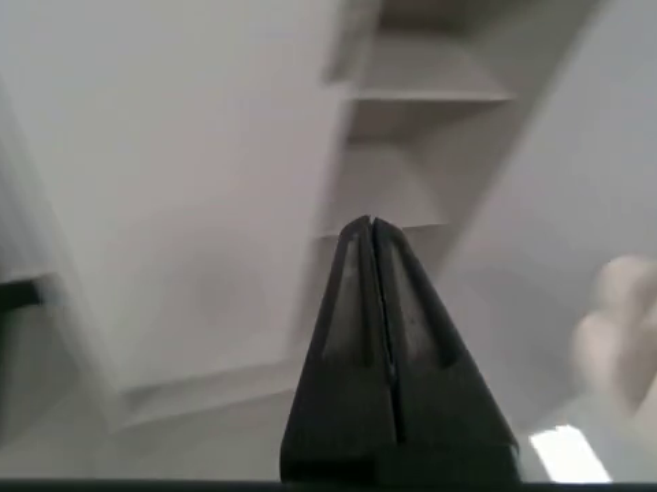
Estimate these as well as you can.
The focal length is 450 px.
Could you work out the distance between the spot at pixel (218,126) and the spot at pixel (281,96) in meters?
Taking depth into account, the spot at pixel (218,126) and the spot at pixel (281,96) are 0.057 m apart.
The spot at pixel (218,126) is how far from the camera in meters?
The spot at pixel (218,126) sits 0.361 m from the camera.
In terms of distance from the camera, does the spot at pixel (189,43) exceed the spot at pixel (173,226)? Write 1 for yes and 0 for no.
0
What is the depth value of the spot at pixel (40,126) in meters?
The estimated depth of the spot at pixel (40,126) from the camera is 0.312 m.
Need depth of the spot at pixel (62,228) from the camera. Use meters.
The distance from the camera to the spot at pixel (62,228) is 0.360 m.
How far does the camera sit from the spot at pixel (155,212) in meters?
The range from the camera to the spot at pixel (155,212) is 0.384 m.
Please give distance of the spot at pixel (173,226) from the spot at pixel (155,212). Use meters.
The segment joining the spot at pixel (173,226) and the spot at pixel (155,212) has a length of 0.022 m.
